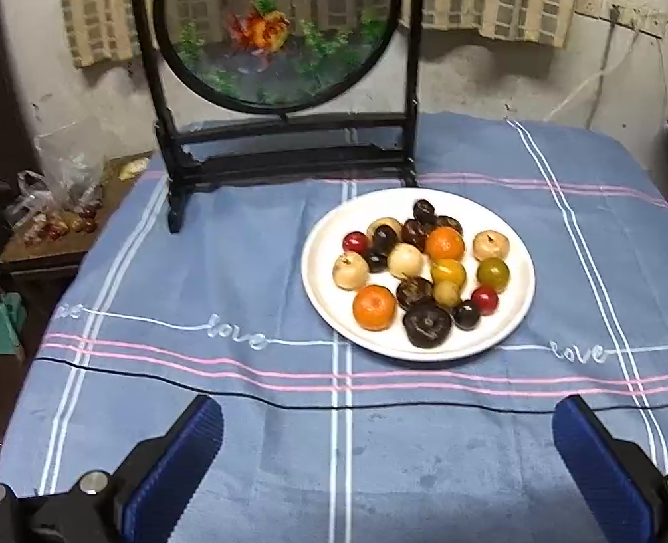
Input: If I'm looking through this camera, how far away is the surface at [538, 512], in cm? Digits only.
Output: 27
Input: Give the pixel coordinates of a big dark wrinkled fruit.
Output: [428, 325]
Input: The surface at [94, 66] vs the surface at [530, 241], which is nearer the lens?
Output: surface at [530, 241]
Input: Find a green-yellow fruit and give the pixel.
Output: [494, 273]
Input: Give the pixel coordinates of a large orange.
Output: [373, 306]
